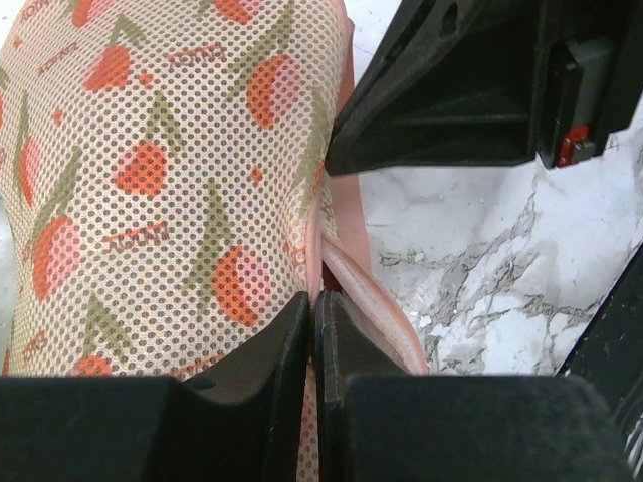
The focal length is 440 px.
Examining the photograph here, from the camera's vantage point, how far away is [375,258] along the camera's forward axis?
25.2 centimetres

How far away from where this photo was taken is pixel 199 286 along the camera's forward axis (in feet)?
0.508

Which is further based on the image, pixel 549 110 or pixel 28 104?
pixel 28 104

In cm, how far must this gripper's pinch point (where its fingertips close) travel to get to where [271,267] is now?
2.3

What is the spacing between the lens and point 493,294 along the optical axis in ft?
0.859

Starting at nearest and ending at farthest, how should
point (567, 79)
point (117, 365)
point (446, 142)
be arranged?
point (567, 79) < point (117, 365) < point (446, 142)

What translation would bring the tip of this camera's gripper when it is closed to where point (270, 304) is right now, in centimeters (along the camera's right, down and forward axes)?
(-1.6, 0.3, 1.0)

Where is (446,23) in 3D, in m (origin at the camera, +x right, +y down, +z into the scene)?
(0.035, -0.061, 0.122)

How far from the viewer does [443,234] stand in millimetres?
264

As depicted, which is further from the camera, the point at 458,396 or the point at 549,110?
the point at 549,110

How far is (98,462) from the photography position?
0.098 ft

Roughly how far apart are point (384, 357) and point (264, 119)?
11.7cm

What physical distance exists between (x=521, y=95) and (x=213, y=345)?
0.435 ft

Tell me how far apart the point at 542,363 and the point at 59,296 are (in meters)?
0.254

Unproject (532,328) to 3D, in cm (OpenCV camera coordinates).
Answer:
(13.0, 5.4, 26.2)

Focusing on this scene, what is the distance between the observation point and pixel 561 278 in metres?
0.274

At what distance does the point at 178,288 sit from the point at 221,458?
0.117 m

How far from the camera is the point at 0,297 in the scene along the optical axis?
209 millimetres

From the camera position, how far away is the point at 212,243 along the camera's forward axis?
16.0 cm

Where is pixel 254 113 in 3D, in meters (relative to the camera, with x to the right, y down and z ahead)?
(-0.026, -0.050, 0.172)

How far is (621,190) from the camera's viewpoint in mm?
300

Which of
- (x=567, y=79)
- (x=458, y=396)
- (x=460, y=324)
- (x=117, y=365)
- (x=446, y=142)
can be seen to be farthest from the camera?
(x=460, y=324)

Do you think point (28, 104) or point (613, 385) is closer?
point (28, 104)

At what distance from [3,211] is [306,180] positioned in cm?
15.8

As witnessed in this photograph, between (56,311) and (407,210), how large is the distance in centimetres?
18.7

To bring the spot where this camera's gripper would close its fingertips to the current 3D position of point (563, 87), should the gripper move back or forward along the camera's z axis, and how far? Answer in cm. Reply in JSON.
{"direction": "back", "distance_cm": 2.8}

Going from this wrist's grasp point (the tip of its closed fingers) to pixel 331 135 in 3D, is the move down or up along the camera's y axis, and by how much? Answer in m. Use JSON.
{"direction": "up", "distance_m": 0.063}
